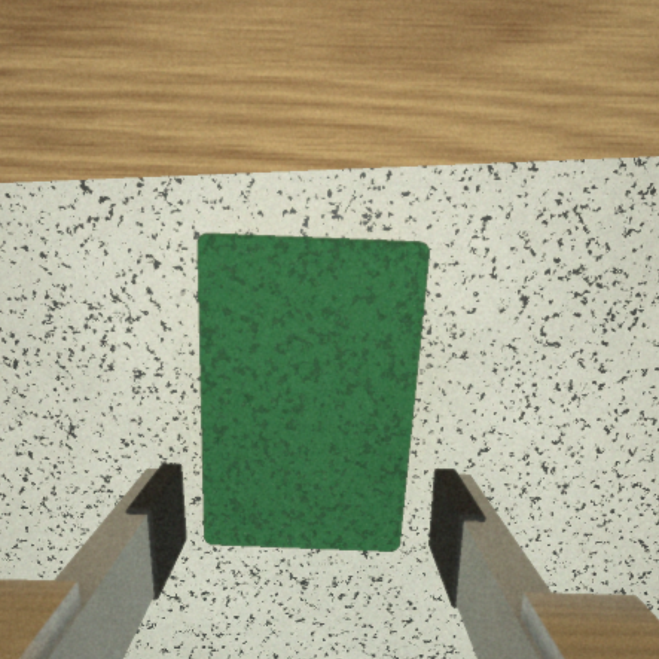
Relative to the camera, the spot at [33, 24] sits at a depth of 0.149 meters.
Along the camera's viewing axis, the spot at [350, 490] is 0.148 meters out.
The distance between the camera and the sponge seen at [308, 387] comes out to 0.141 meters.
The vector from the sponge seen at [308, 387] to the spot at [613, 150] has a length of 0.146 meters.
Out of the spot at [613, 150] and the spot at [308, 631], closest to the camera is the spot at [613, 150].
